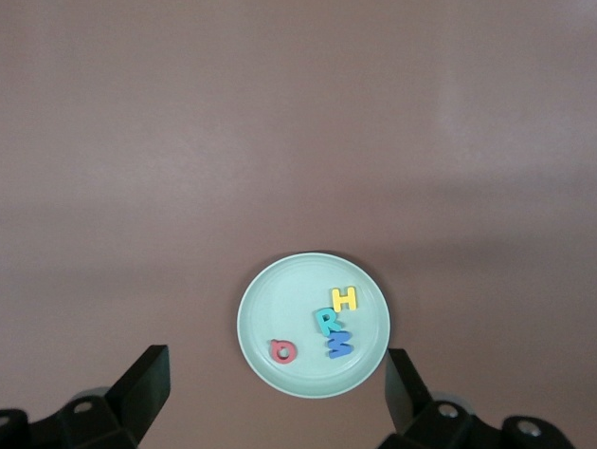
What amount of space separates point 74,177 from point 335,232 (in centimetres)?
35.7

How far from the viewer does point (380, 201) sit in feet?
1.56

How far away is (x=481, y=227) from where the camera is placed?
0.47m

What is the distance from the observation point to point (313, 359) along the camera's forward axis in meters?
0.50

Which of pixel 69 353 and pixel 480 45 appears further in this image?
pixel 69 353

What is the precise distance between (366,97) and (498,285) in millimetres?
302

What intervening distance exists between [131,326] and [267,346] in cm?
19.5

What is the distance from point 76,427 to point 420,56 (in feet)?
1.60

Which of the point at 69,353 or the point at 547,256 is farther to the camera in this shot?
the point at 69,353

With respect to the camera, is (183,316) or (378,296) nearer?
(378,296)

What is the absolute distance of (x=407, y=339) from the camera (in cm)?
49.8

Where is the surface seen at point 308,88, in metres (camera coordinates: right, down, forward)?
(0.013, -0.170, 0.462)

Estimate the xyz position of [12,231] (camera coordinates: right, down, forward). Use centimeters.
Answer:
(-39.3, 0.9, 50.5)

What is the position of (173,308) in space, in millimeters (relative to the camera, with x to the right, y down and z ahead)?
(-173, 117, 508)

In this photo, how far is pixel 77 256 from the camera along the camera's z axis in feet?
1.66

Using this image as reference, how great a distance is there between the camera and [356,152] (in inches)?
18.49

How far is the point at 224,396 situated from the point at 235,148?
34.7 centimetres

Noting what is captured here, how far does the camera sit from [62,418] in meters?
0.10

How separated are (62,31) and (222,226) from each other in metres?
0.32

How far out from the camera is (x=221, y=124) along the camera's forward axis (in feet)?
1.55

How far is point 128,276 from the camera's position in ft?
1.66
